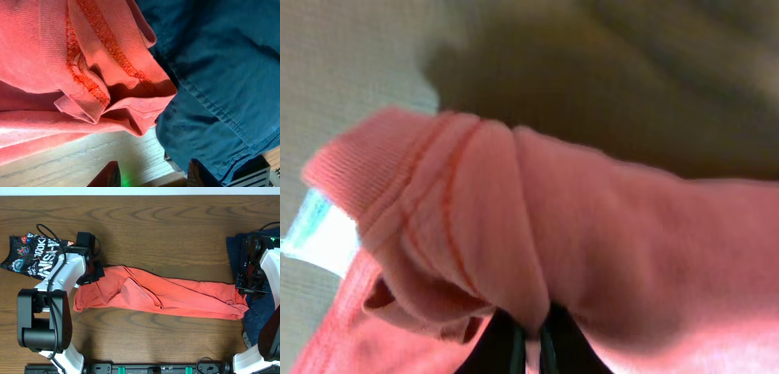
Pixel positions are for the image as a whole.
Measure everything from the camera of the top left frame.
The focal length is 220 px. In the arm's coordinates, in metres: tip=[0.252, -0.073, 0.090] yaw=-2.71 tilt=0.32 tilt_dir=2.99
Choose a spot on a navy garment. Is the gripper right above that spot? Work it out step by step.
Navy garment: at (265, 54)
Where the gripper would land: (128, 103)
Offset right in the image ≈ 0.093 m
Offset up in the image ≈ 0.021 m
Image right, in the arm's axes = (cos(yaw), sin(yaw)) = (cos(-2.71), sin(-2.71)) = (-0.908, -0.418)
Image up, in the arm's axes = (-sin(yaw), cos(yaw)) = (0.418, -0.908)
Move = offset right × image right + offset up × image up = 0.093 × (-0.908, -0.418) + 0.021 × (0.418, -0.908) = (-0.076, -0.058) m
Target = tip + move = (0.252, -0.073) + (-0.076, -0.058) = (0.176, -0.131) m
Distance to move = √((-0.076)² + (-0.058)²) = 0.096 m
Lined up (within 0.02 m)? 0.096 ≥ 0.02, so no
